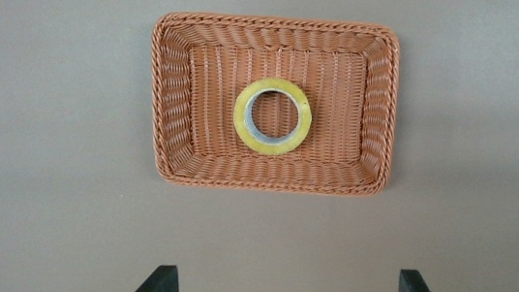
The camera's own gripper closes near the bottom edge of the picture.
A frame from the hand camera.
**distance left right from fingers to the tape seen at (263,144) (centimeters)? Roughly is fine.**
Approximately 6 cm left.

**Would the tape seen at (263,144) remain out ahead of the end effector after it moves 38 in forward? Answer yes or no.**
No.

